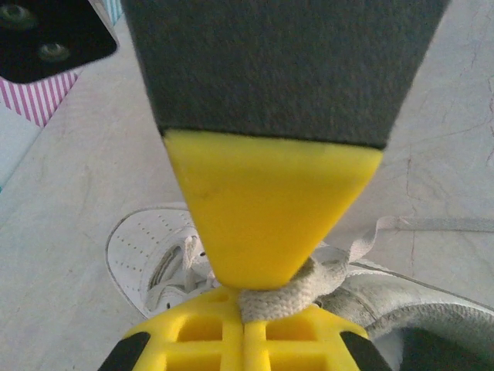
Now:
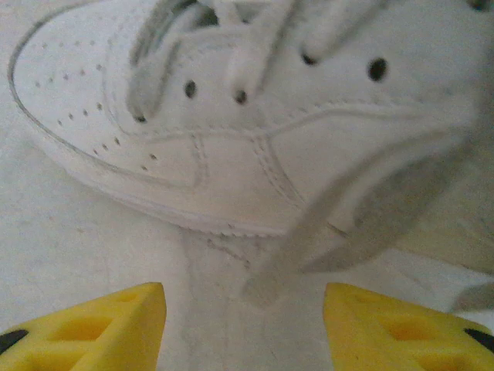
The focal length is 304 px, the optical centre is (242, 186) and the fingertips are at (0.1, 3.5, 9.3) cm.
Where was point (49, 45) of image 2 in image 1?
[124, 241]
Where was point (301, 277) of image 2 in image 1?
out of view
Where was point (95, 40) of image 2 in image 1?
[142, 250]
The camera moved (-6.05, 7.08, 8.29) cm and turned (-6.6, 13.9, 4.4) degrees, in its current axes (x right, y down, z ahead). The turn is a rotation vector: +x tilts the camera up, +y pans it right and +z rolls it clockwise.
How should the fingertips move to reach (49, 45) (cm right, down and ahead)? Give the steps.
Same point in image 1: (124, 241)
Lens distortion: small
With the camera's turn undone = (124, 241) rotated by (6.6, -13.9, -4.4) degrees = (35, 223)
Disparity in y = 223 - 45 = 178 px
Pixels from centre = 223 - 186 = 37 px
Depth = (focal length · move down - pixels from centre · move ahead) / disparity = (304 · 7.08 - 37 · 8.29) / 178 = (2152.32 - 306.73) / 178 = 1845.59 / 178 = 10.4 cm
Right of the camera = (x - centre x) · depth / focal length = (49 - 242) · 10.4 / 304 = -6.6 cm
Down from the camera = (y - centre y) · depth / focal length = (45 - 186) · 10.4 / 304 = -4.8 cm
Offset = (right, down, depth) - fingertips = (-6.6, -4.8, 10.4) - (0.1, 3.5, 9.3) = (-6.7, -8.3, 1.1) cm
Between the fingers? no
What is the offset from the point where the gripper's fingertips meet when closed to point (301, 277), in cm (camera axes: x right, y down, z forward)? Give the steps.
Same point in image 1: out of view, so can't triangulate
Depth ≈ 12.2 cm
Right of the camera = (x - centre x) · depth / focal length = (301 - 242) · 12.2 / 304 = 2.4 cm
Down from the camera = (y - centre y) · depth / focal length = (277 - 186) · 12.2 / 304 = 3.7 cm
Offset = (right, down, depth) - fingertips = (2.4, 3.7, 12.2) - (0.1, 3.5, 9.3) = (2.3, 0.2, 2.9) cm
Between the fingers? no
